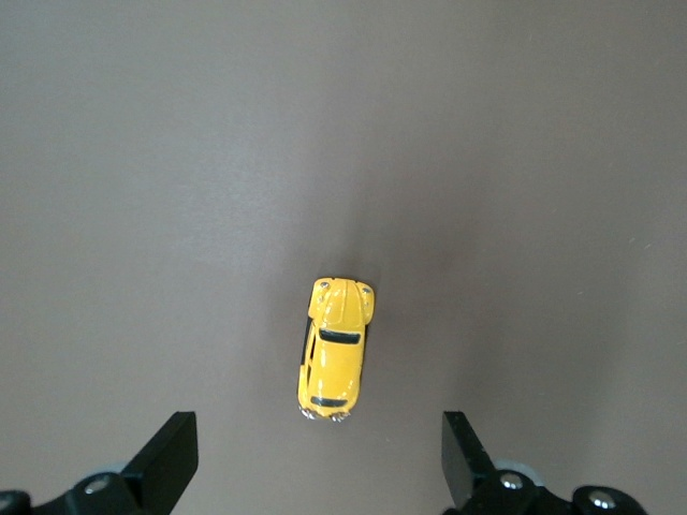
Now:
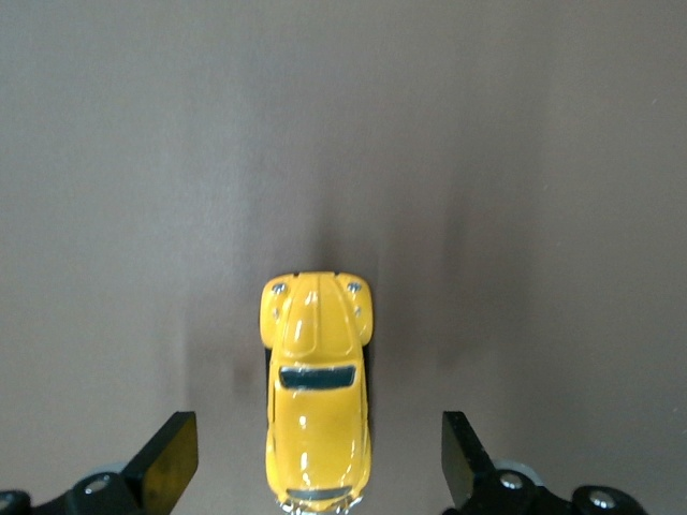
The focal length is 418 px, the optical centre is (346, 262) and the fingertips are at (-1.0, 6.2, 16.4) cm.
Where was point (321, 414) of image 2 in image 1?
[337, 357]
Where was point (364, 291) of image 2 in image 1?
[371, 294]
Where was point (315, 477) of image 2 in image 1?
[324, 393]
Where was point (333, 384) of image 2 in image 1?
[347, 341]
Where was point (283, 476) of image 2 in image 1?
[309, 390]
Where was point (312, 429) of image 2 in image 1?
[330, 365]
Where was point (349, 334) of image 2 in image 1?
[359, 316]
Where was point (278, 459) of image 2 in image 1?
[309, 381]
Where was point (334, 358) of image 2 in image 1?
[349, 328]
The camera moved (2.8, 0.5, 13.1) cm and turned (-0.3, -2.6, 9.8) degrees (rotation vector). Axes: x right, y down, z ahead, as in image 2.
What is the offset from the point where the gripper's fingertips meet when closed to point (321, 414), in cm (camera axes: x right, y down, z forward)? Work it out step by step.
In image 1: (337, 357)
Lens distortion: small
With the camera's turn undone = (337, 357) rotated by (0.3, 2.6, -9.8) degrees = (372, 353)
Shift in y = 353 - 414 = -61 px
Pixels from centre = 353 - 262 = 91 px
Depth = (focal length × move down - pixels from centre × move ahead) / shift = (418 × 0.5 - 91 × 13.1) / (-61) = (209 - 1192.1) / (-61) = -983.1 / (-61) = 16.1 cm
Right of the camera = (x - centre x) × depth / focal length = (321 - 346) × 16.1 / 418 = -1.0 cm
Down from the camera = (y - centre y) × depth / focal length = (414 - 262) × 16.1 / 418 = 5.9 cm
Offset = (right, down, depth) - fingertips = (-1.0, 5.9, 16.1) - (-1.0, 6.2, 16.4) = (0.0, -0.3, -0.3) cm
Would the fingertips close on that exact spot? yes
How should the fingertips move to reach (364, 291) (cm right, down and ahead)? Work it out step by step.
In image 1: (371, 294)
Lens distortion: small
With the camera's turn undone = (371, 294) rotated by (0.3, 2.6, -9.8) degrees = (395, 286)
Shift in x = 395 - 364 = 31 px
Pixels from centre = 395 - 346 = 49 px
Depth = (focal length × move right - pixels from centre × move ahead) / shift = (418 × 2.8 - 49 × 13.1) / 31 = (1170.4 - 641.9) / 31 = 528.5 / 31 = 17.0 cm
Right of the camera = (x - centre x) × depth / focal length = (364 - 346) × 17.0 / 418 = 0.7 cm
Down from the camera = (y - centre y) × depth / focal length = (291 - 262) × 17.0 / 418 = 1.2 cm
Offset = (right, down, depth) - fingertips = (0.7, 1.2, 17.0) - (-1.0, 6.2, 16.4) = (1.7, -5.0, 0.6) cm
Would the fingertips close on that exact spot? no
